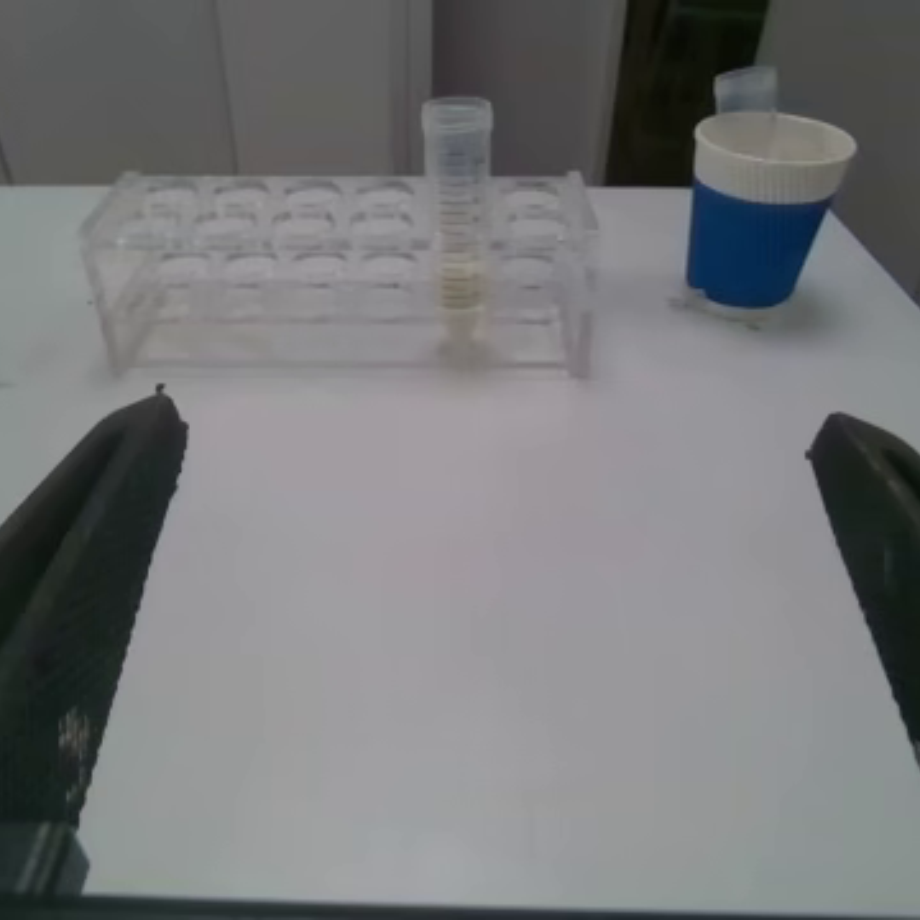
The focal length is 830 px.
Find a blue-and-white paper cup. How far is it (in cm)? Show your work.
Pixel: (737, 269)
Endpoints: (764, 309), (777, 112)
Size in pixels = sqrt((777 - 764)**2 + (309 - 112)**2) = 197 px
Actual size ~ 10.3 cm
Distance from the camera = focal length * actual size / size in pixels = 830 * 10.3 / 197 = 43.4 cm
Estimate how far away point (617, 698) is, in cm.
27.0
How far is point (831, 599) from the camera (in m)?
0.303
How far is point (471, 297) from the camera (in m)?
0.397
